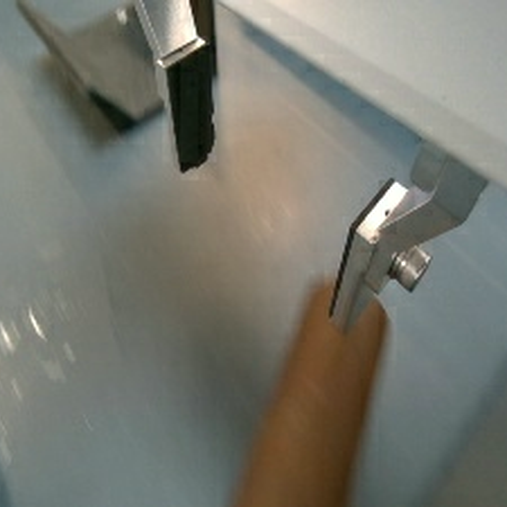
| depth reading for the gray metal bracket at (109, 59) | 11 inches. |
